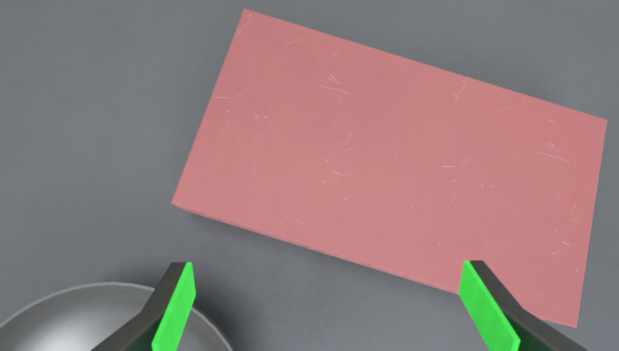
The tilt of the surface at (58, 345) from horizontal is 33 deg.
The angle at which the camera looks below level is 78 deg.
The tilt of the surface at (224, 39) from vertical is 90 deg.
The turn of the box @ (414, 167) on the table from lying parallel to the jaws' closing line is 17 deg.
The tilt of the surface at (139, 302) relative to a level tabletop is 43 deg.
